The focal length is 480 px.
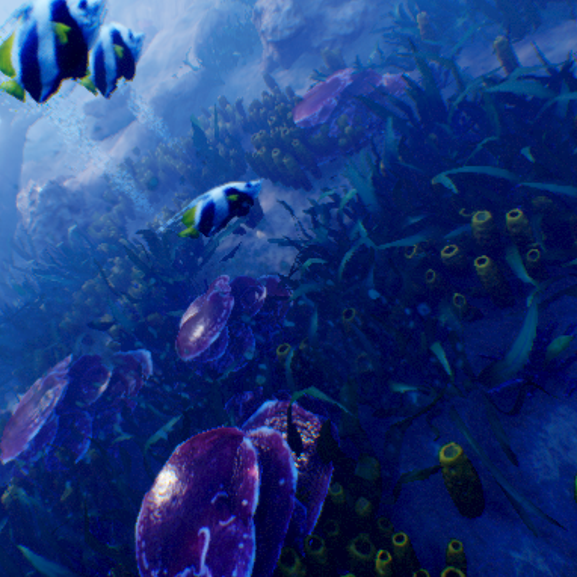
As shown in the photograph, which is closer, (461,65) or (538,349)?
(538,349)

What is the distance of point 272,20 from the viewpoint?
27.3 feet

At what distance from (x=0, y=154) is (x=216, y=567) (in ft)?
40.8

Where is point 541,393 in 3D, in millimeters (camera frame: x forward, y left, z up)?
(3752, -1737, -716)

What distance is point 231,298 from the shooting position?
4868mm

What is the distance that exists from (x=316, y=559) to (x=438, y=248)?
2755 millimetres

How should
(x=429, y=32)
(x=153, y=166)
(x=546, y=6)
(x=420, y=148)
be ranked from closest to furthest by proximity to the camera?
(x=420, y=148)
(x=546, y=6)
(x=429, y=32)
(x=153, y=166)

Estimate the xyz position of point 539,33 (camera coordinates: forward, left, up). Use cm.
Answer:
(598, -292, 303)

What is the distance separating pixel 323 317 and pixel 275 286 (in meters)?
0.67

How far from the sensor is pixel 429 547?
11.1 feet

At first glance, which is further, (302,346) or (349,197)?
(349,197)

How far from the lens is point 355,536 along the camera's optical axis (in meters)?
3.18

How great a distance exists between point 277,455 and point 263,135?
4.63 meters

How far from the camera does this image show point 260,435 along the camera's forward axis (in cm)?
347

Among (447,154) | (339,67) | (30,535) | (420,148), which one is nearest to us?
(30,535)

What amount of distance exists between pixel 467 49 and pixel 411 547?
244 inches

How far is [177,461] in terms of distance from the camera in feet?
10.4

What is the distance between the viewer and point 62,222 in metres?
9.12

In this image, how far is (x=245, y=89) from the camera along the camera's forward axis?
1011 centimetres

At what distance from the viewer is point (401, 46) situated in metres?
6.99

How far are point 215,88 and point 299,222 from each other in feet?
22.3

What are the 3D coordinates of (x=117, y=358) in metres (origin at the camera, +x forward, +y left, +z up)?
(5.33, 1.96, -0.79)

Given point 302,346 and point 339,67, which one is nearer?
point 302,346
